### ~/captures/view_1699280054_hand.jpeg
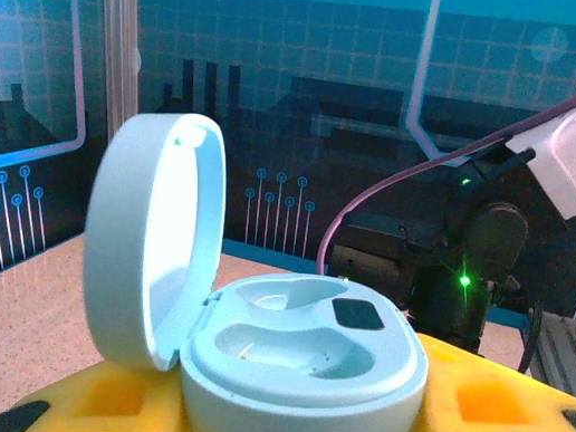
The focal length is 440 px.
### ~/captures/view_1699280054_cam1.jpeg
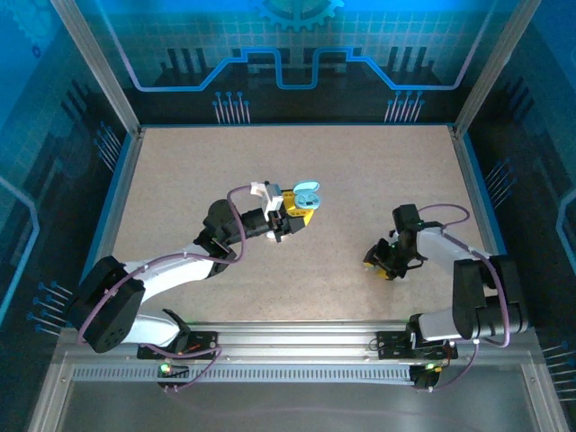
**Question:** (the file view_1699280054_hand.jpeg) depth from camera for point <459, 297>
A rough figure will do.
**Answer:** 31cm

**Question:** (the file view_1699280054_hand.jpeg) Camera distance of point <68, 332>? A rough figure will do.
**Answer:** 51cm

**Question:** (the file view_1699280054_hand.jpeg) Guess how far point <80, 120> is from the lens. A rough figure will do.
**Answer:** 71cm

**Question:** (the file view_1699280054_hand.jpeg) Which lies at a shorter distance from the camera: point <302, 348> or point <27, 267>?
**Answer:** point <302, 348>

